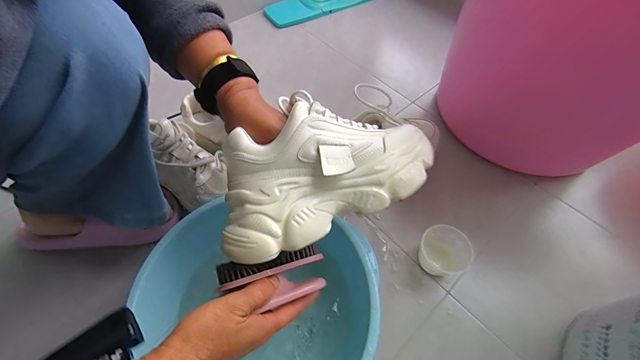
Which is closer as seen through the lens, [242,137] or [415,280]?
[242,137]

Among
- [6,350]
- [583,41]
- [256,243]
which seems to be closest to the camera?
[256,243]

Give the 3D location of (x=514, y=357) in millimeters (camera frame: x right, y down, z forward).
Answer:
(275, 251, 404)

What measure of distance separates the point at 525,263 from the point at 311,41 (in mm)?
739

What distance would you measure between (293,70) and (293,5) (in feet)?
0.788

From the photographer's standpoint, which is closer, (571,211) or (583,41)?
(571,211)

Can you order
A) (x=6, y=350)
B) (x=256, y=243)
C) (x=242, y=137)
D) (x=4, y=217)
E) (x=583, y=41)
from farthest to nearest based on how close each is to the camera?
(x=583, y=41), (x=4, y=217), (x=6, y=350), (x=242, y=137), (x=256, y=243)

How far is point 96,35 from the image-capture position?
0.223 meters

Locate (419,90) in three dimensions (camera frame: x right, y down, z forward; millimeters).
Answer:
(240, -215, 689)

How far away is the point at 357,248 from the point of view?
1.258ft

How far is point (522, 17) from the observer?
70.4 cm

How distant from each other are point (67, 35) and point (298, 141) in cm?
18.9

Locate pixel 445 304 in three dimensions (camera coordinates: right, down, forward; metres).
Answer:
(0.195, 0.194, 0.444)

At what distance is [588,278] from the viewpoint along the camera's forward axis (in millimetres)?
514

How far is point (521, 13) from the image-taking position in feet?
2.267

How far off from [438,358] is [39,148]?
520mm

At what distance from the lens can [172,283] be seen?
39.6cm

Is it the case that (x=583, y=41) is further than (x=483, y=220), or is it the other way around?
(x=583, y=41)

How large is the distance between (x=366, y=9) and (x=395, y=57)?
221 millimetres

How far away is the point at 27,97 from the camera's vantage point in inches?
8.24

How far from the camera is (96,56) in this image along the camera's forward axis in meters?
0.224

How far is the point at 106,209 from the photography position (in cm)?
36.4

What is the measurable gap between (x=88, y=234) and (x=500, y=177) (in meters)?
0.722
